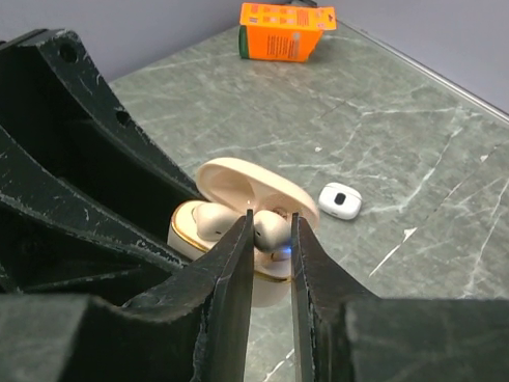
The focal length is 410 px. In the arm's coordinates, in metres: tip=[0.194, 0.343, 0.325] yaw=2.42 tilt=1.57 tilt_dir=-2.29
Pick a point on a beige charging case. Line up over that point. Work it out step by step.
Beige charging case: pixel (233, 183)
Spot straight below the gripper: (271, 227)
Error right in the picture: about -0.016 m
Error up in the picture: about 0.020 m
Picture right, in the arm's axes = (cos(yaw), sin(yaw)) = (cos(2.42), sin(2.42)) = (-0.751, 0.661)
Picture up, in the arm's axes = (-sin(yaw), cos(yaw)) = (-0.661, -0.751)
Move = error right * picture right + error up * picture up = -0.016 * (-0.751, 0.661) + 0.020 * (-0.661, -0.751) = (-0.001, -0.026) m
Target = tip + move = (0.194, 0.343) + (-0.001, -0.026) = (0.193, 0.317) m
Distance to move = sqrt((-0.001)^2 + (-0.026)^2) = 0.026 m
Lined up to begin with (within 0.02 m)? 0.026 >= 0.02, so no
